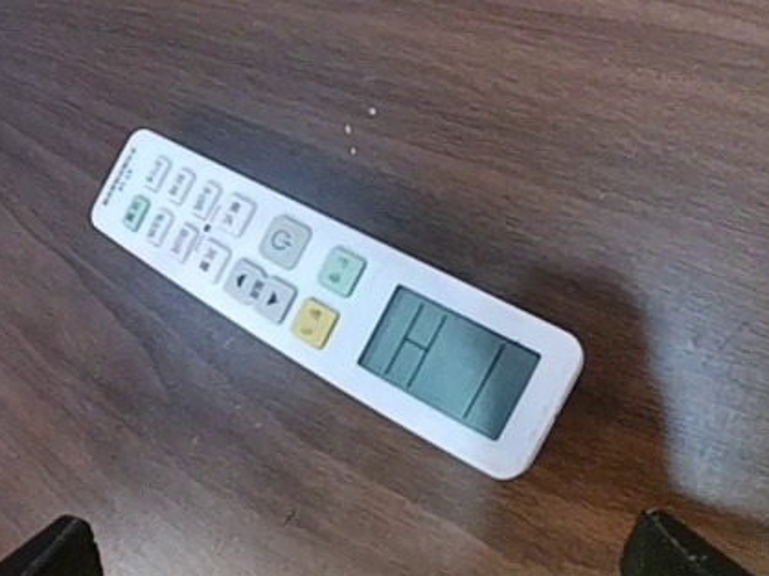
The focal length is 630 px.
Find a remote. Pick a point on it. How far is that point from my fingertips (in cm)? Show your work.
Where the fingertips would meet: at (362, 562), depth ≈ 9.2 cm
Remote: at (468, 370), depth ≈ 13.4 cm
Ahead = object depth − fingertip depth = 13.4 − 9.2 = 4.2 cm
Right of the fingertips ≈ 2.4 cm
Down from the fingertips ≈ -2.3 cm
Total distance = √(ahead² + right² + down²) = √(4.2² + 2.4² + (-2.3)²) = 5.4 cm
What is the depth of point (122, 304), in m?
0.198
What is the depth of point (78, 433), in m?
0.192
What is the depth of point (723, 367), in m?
0.129
